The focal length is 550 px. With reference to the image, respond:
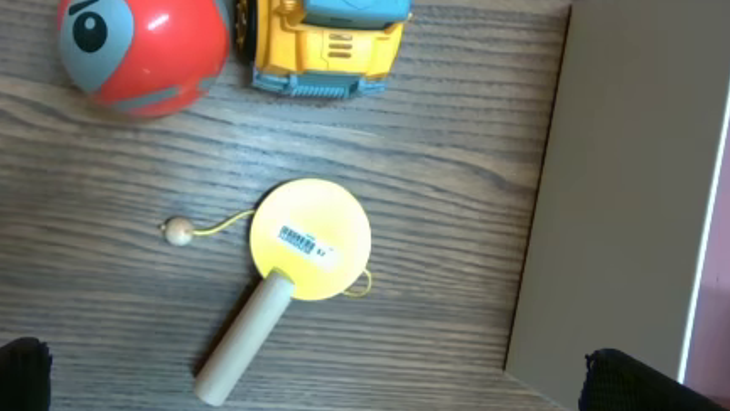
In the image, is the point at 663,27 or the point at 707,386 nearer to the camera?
the point at 663,27

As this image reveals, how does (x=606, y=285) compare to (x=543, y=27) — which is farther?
(x=543, y=27)

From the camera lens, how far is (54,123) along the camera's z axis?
0.666ft

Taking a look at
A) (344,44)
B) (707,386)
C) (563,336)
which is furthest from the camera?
(707,386)

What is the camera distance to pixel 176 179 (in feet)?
0.724

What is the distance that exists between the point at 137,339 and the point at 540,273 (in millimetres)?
185

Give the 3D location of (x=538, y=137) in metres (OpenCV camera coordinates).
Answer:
(0.087, -0.035, 0.282)

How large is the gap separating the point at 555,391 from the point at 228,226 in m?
0.158

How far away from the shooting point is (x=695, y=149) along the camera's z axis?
8.20 inches

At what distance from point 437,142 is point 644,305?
108mm

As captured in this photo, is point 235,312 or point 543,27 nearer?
point 235,312

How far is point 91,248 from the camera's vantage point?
0.692 ft

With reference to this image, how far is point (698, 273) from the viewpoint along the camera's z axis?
7.75 inches

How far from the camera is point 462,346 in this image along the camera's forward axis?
27.4 cm

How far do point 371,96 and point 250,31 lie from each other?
0.067 metres

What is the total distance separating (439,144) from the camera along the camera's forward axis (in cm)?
26.2

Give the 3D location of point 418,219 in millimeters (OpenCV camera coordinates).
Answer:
(25, 6, 261)

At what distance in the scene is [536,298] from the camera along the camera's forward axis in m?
0.269

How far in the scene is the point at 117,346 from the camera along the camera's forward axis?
21.7 cm

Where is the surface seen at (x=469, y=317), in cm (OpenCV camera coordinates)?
(5.0, 5.4, 27.4)

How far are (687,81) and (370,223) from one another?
0.138 metres

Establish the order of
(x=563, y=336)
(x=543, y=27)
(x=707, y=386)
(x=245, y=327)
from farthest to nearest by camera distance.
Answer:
(x=707, y=386) → (x=543, y=27) → (x=563, y=336) → (x=245, y=327)

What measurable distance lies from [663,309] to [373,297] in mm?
114
